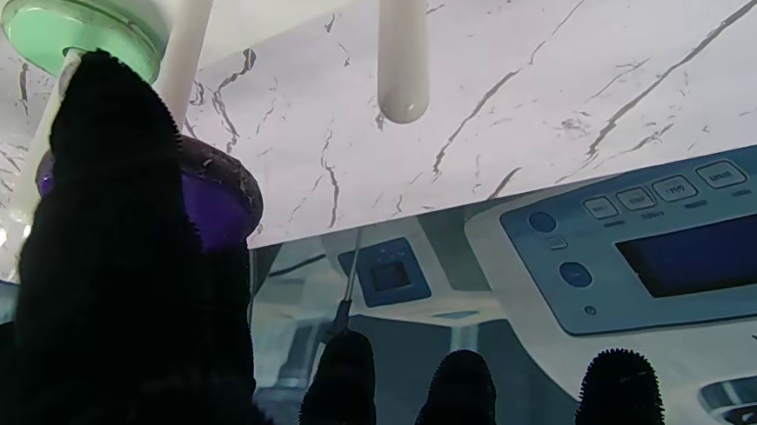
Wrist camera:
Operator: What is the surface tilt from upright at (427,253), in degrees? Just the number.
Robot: 8
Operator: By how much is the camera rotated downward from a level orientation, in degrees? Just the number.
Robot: 24
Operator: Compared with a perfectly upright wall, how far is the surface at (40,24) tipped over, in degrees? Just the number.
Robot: 89
